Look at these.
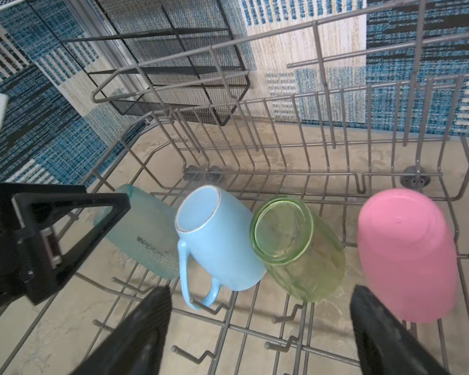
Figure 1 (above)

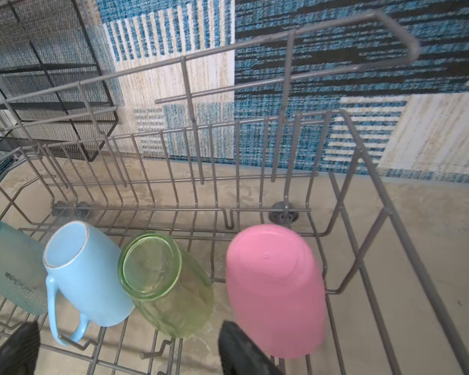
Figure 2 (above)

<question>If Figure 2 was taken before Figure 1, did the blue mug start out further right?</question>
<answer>No</answer>
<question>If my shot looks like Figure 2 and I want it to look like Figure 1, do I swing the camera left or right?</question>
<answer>Left</answer>
